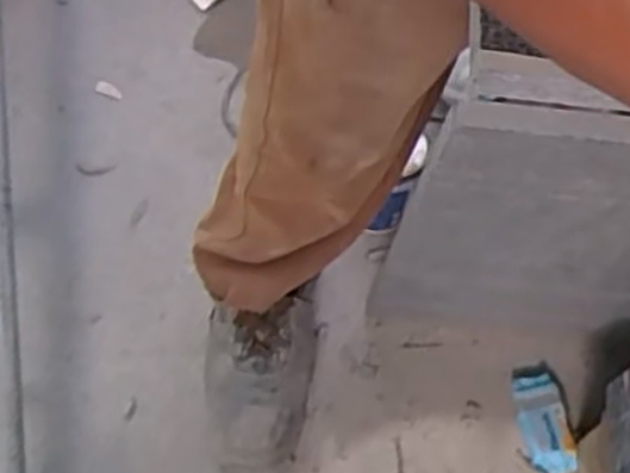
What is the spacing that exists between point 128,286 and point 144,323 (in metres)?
0.053

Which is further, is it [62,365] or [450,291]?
[62,365]

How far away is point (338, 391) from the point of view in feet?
3.583

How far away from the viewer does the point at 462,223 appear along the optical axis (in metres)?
0.711

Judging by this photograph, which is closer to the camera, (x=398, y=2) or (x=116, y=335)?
(x=398, y=2)

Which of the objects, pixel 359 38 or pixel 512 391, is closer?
pixel 359 38

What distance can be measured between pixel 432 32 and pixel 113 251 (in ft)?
2.136

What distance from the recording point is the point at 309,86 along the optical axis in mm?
666

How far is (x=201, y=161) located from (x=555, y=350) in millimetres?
483

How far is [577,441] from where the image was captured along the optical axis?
3.475 ft

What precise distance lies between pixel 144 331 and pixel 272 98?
476 mm

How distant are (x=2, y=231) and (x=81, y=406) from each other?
221 millimetres

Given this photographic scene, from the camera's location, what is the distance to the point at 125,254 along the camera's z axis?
114.1 cm

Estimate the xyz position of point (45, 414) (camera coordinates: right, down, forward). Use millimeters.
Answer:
(-297, 194, 1068)

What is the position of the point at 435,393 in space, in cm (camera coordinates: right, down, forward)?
(13.7, 17.7, 109.6)

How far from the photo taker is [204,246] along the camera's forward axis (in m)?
0.939

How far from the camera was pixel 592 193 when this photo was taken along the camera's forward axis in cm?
63.7

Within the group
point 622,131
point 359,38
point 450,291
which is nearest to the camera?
point 622,131

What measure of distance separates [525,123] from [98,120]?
759 millimetres

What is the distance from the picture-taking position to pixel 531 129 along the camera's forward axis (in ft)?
1.809

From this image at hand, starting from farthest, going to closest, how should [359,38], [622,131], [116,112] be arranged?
[116,112], [359,38], [622,131]

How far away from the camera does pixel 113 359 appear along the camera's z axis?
1.084 metres

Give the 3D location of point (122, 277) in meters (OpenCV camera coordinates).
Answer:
(-0.229, 0.047, 1.133)
